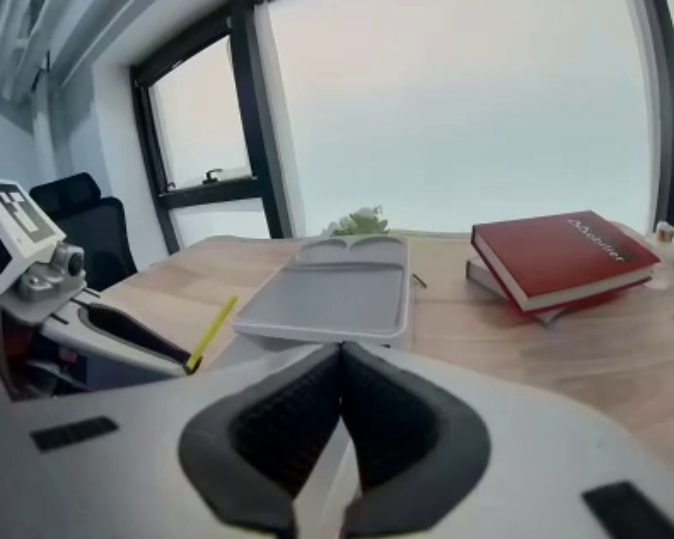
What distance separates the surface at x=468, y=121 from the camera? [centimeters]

Roughly 73cm

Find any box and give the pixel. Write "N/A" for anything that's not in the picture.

x=340, y=295

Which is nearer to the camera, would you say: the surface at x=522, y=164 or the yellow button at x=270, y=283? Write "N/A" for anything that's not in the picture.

N/A

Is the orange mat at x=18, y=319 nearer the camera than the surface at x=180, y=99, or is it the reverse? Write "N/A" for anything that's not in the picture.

N/A

